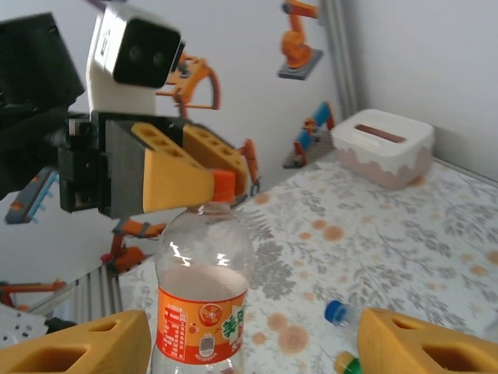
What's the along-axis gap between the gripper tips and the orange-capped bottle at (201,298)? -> 8.1 cm
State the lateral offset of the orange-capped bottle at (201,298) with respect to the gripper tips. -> 3.0 cm to the left
